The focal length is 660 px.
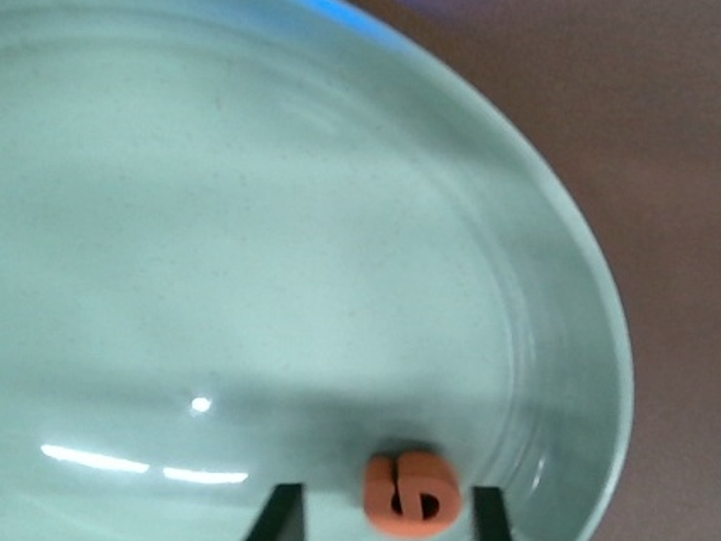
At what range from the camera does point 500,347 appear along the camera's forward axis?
0.146 meters

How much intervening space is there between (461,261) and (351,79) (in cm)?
4.4

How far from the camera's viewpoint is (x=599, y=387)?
0.130 metres

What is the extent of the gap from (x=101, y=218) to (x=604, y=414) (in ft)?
0.359

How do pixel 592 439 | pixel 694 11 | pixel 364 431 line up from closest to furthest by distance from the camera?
pixel 694 11
pixel 592 439
pixel 364 431

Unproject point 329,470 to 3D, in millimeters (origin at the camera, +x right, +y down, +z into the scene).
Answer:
(-8, 51, 170)

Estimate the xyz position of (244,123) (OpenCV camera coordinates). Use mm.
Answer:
(-21, -27, 124)

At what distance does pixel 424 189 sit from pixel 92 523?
0.129 m

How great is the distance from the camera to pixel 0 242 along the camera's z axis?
0.140 meters

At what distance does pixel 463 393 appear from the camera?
0.155 m

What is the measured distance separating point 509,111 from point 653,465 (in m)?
0.106

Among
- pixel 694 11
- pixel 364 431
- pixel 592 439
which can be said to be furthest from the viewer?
pixel 364 431

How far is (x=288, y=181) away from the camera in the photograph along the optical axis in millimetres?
130

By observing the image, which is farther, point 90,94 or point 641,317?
point 641,317

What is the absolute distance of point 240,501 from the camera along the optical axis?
0.176m

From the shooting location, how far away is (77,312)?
0.487 ft

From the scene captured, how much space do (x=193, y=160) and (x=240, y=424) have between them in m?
0.068

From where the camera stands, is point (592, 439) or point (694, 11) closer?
point (694, 11)

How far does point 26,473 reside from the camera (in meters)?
0.172

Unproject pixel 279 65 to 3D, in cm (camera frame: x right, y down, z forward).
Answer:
(-1.3, -3.5, 11.5)

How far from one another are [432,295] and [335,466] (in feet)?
0.188

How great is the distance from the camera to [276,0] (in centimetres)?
9.6

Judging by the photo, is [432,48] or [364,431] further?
[364,431]
